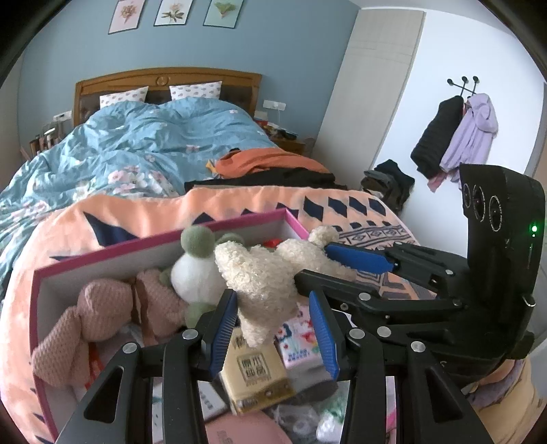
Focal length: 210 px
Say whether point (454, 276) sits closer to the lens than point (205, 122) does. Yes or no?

Yes

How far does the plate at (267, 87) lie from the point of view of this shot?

No plate in view

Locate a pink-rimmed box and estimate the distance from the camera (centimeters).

(239, 222), 21.4 cm

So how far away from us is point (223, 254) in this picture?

12.8 cm

